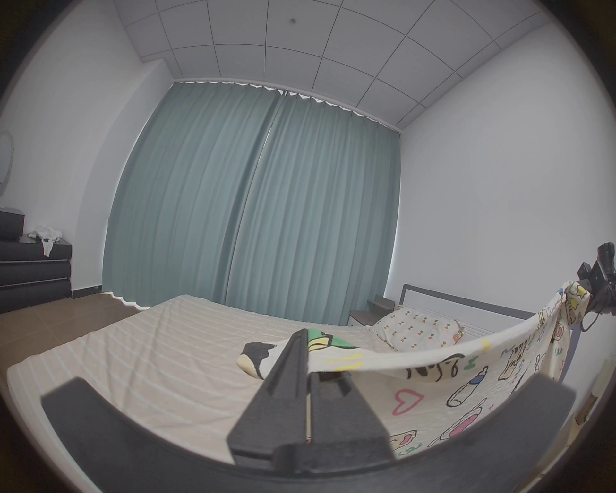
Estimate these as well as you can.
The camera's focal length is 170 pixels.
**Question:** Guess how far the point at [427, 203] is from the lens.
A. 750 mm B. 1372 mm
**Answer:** B

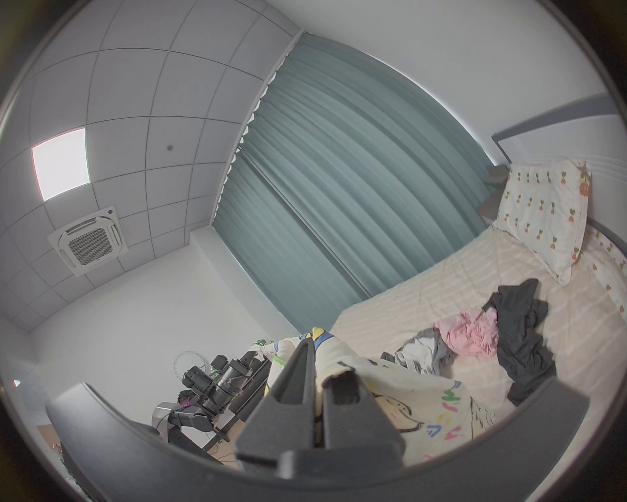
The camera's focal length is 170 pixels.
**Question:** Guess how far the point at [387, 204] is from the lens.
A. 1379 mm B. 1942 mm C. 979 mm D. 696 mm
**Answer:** A

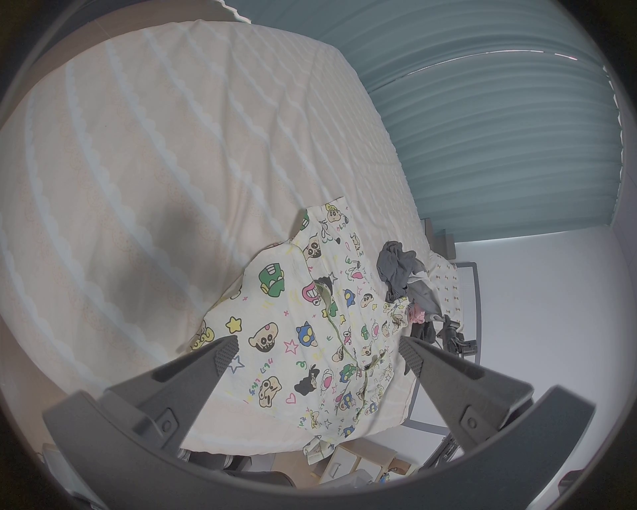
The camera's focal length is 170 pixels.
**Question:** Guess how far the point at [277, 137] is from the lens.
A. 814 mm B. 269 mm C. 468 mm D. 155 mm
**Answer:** B

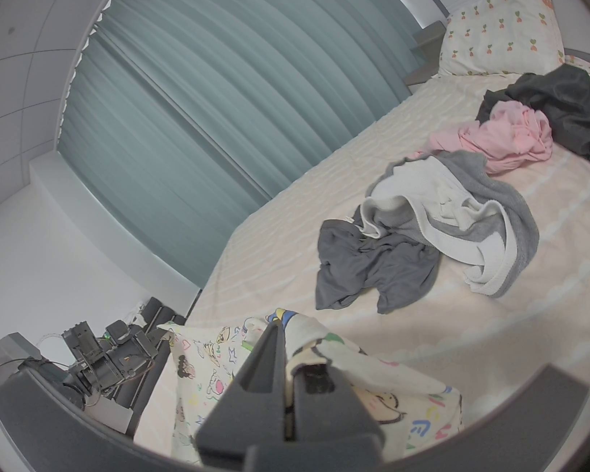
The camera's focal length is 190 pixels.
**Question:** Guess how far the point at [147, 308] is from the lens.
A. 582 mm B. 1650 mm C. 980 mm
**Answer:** B

